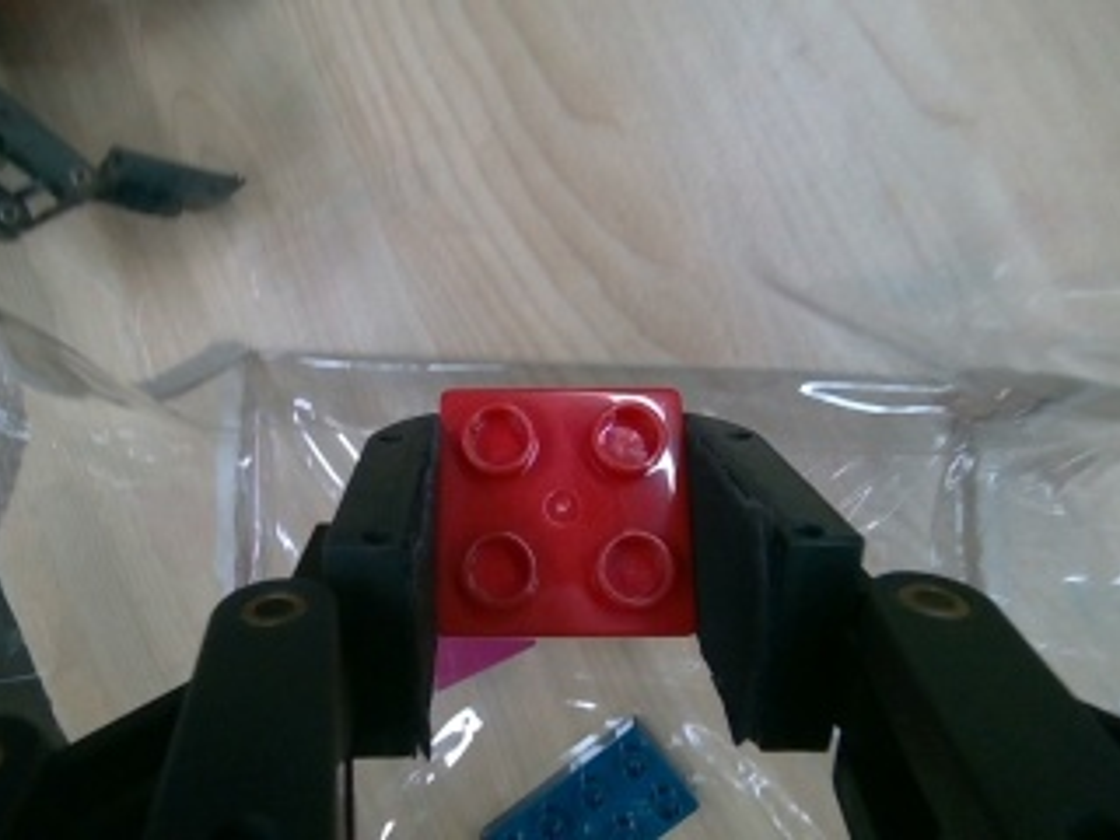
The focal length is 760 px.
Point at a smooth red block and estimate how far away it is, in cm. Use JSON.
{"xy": [561, 526], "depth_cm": 9.8}
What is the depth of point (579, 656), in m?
0.243
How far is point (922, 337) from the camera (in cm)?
23.6
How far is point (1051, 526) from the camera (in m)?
0.231
